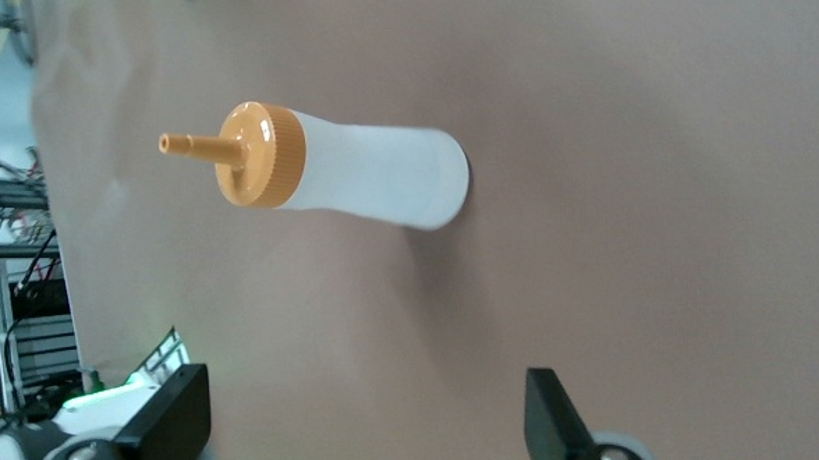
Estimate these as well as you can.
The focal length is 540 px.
State whether the fingertips appear to the right or left of the orange nozzle in the image.
A. right B. left
Answer: A
In the photo, does the orange cap at pixel column 256, row 152 sit to the right or to the left of the fingertips?
A. right B. left
Answer: B
